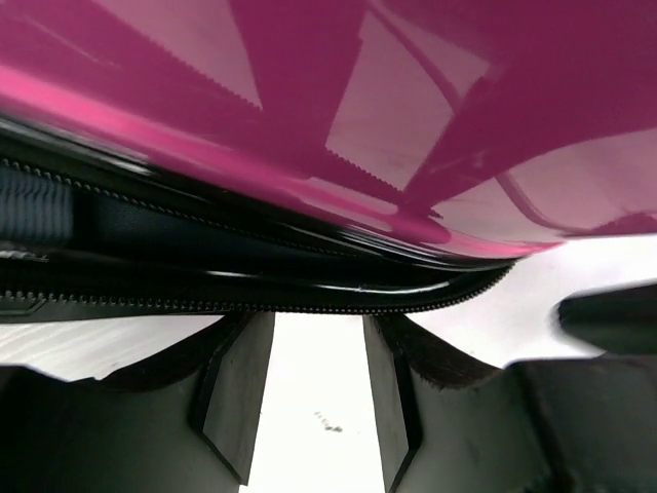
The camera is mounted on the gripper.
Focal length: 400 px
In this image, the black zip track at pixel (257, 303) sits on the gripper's left.
